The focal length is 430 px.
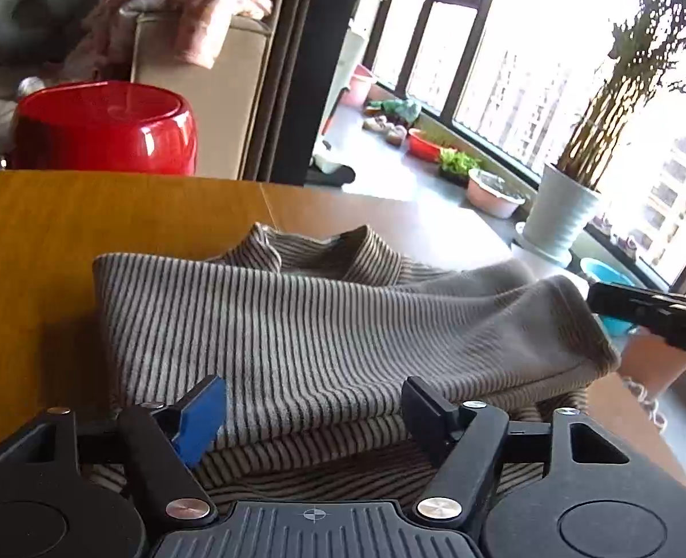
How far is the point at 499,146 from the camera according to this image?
2.560m

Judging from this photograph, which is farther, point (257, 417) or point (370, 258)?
point (370, 258)

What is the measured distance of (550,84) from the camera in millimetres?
2117

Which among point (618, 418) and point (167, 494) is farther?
point (618, 418)

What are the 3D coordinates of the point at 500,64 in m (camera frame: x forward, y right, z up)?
(2.422, 1.053, 1.400)

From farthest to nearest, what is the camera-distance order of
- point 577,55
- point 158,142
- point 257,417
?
point 577,55, point 158,142, point 257,417

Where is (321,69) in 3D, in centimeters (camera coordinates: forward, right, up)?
(125.1, -5.9, 66.9)

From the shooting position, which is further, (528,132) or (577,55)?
(528,132)

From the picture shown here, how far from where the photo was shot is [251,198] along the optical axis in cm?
37.5

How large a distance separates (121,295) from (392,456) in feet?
0.454

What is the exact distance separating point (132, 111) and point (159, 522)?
1.576ft

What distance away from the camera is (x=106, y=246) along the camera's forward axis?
26.4 cm

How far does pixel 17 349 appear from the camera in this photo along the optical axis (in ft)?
0.571

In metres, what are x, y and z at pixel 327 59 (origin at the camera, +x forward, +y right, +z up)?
(1.245, -0.040, 0.702)

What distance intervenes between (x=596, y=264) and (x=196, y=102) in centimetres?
166.7

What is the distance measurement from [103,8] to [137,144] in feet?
1.513

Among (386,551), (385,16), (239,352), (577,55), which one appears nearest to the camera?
(386,551)

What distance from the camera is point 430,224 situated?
0.446m

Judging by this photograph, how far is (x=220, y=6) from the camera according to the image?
1.879ft

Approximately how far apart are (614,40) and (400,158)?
144.9 cm

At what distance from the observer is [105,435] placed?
0.273ft

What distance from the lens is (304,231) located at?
35.5 centimetres

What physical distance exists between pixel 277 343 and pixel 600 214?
221.0cm
